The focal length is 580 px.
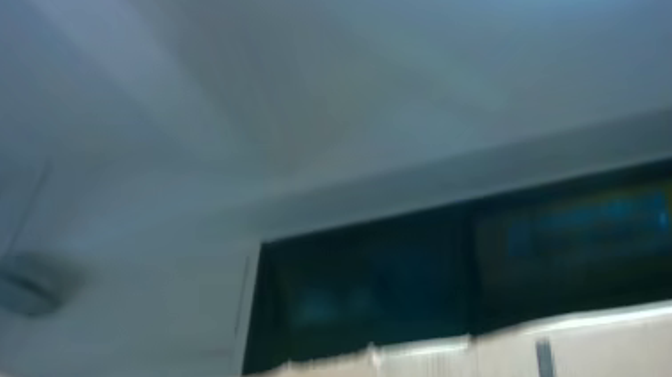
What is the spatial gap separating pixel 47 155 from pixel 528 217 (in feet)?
7.807

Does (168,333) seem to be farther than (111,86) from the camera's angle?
Yes

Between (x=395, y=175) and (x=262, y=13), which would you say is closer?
(x=262, y=13)

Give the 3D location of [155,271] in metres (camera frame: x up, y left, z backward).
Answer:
(-0.515, 1.087, -3.700)

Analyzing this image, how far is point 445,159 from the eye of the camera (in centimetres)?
274.4

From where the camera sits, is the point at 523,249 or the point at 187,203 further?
the point at 187,203

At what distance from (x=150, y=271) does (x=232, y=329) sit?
841mm

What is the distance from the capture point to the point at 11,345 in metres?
3.903

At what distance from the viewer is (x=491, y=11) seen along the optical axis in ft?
6.895

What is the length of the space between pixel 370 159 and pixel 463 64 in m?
0.700

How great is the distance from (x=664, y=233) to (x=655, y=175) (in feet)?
1.023

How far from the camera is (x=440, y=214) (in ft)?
9.910

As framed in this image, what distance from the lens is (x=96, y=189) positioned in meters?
3.228

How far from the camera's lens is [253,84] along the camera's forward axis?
2528 millimetres

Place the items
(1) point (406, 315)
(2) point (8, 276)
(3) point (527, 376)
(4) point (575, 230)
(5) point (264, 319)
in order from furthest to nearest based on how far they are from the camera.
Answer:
(2) point (8, 276) → (5) point (264, 319) → (1) point (406, 315) → (4) point (575, 230) → (3) point (527, 376)

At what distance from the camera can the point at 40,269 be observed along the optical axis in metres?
3.864

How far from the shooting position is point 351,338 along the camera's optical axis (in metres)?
2.894

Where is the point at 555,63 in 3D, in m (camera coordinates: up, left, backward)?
(0.502, -0.877, -2.238)

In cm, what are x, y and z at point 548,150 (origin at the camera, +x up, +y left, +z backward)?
(18.2, -100.0, -261.9)

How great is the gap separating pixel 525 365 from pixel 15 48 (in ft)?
8.147

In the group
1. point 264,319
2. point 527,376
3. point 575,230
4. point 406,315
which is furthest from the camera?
point 264,319

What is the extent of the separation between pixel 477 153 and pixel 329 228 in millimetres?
1017

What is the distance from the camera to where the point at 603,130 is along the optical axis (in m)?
2.478
